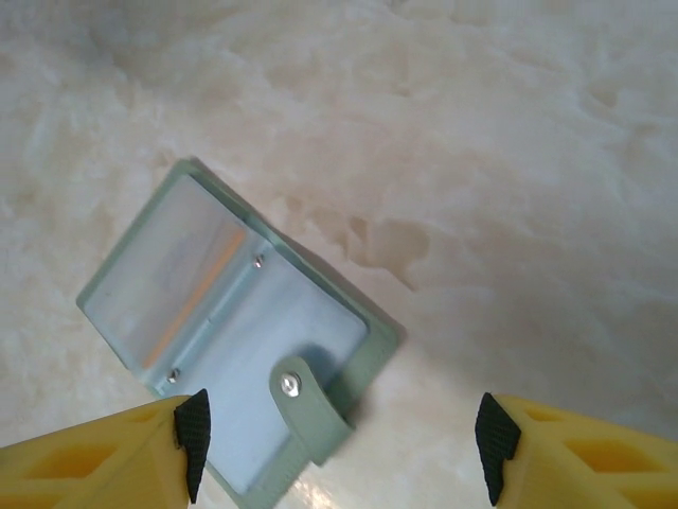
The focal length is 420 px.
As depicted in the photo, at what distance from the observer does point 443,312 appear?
17.4 cm

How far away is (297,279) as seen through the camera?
0.20 meters

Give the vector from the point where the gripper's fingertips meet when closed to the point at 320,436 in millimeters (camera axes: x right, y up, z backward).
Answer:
(-8, -36, -75)

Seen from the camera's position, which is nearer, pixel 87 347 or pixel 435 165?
pixel 435 165

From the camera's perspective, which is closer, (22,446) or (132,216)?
(22,446)

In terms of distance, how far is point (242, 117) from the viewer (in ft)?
0.77

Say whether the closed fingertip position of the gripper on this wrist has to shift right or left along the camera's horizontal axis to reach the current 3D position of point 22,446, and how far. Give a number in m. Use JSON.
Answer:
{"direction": "left", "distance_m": 0.052}

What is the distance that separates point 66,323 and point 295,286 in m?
0.15

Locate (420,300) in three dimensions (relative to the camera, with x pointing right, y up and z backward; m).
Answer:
(0.035, -0.018, -0.179)

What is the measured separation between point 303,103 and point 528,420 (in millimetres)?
192

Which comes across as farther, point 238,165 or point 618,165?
point 238,165

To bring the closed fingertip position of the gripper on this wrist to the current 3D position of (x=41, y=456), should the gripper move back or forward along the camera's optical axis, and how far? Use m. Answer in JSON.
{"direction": "back", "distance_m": 0.028}

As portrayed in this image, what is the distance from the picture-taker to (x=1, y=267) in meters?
0.28

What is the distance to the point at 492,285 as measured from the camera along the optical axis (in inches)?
6.70

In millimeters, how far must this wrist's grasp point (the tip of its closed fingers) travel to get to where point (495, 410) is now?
33

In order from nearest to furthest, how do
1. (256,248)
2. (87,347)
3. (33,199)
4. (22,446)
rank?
(22,446) → (256,248) → (87,347) → (33,199)

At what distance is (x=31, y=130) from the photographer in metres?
0.30

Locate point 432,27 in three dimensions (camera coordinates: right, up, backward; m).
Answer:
(0.046, 0.115, -0.205)

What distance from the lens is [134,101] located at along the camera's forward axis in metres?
0.27

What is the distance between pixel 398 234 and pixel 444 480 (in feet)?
0.33

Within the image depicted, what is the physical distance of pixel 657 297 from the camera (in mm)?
150

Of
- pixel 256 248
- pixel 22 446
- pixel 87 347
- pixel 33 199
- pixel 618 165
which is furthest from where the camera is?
pixel 33 199

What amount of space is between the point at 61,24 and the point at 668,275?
1.350ft

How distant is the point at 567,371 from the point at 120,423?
149 mm

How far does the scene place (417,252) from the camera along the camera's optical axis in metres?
0.18

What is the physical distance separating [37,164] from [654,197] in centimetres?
35.7

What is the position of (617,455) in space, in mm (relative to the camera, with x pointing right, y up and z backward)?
(46, -33, -68)
